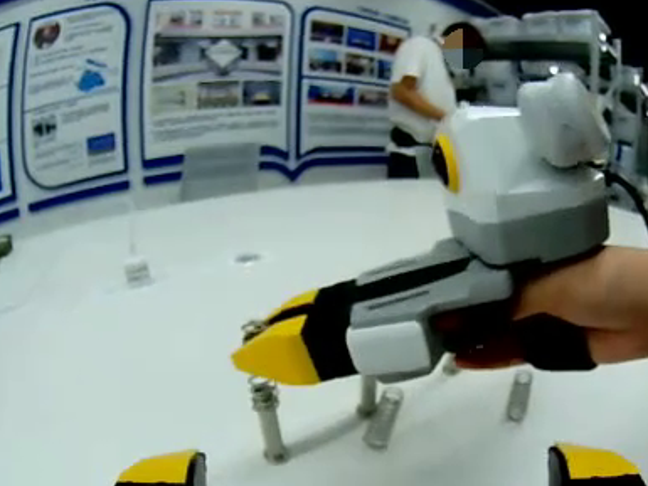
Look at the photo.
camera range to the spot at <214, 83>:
2.0m
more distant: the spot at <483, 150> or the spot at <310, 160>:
the spot at <310, 160>
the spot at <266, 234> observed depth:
0.7m
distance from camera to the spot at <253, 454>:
0.2m
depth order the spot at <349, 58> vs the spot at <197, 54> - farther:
the spot at <349, 58>
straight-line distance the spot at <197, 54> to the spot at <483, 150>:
2.3m
